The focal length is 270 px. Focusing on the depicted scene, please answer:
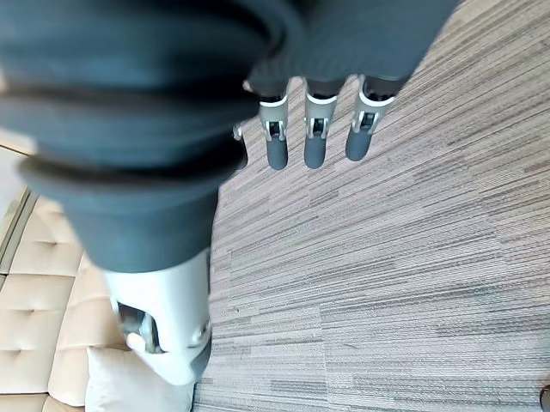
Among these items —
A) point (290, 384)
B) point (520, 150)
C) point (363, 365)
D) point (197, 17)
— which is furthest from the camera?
point (290, 384)

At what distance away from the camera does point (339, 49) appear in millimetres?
66

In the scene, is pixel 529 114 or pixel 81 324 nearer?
pixel 529 114

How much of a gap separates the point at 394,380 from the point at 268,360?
386mm

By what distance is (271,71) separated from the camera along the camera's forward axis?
7.1cm

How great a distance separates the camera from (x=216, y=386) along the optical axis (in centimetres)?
99.9

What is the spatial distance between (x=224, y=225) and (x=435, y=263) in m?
0.860

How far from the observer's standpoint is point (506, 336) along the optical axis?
501 millimetres

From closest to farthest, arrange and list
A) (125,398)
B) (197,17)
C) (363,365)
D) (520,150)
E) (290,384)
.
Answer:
(197,17) → (520,150) → (363,365) → (290,384) → (125,398)

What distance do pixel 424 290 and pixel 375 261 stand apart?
0.429ft

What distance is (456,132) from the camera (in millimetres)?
661

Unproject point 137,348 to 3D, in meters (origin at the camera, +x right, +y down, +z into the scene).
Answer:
(-0.042, 0.043, 0.092)

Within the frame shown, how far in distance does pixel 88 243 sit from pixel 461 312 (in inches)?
27.30

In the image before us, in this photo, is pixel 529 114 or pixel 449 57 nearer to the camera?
pixel 529 114

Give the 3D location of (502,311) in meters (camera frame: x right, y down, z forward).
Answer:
(0.454, 0.170, 0.516)

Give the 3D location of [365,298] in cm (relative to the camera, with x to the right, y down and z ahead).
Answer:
(26.7, 20.0, 70.8)

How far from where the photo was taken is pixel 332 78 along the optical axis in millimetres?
76

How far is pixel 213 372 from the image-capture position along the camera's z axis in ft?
3.376

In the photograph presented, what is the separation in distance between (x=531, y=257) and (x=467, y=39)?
578 millimetres

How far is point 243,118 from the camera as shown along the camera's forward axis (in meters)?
0.070

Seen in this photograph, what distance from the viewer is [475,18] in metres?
0.697

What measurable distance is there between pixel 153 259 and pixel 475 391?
2.272 feet

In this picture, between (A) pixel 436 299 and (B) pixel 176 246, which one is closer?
(B) pixel 176 246
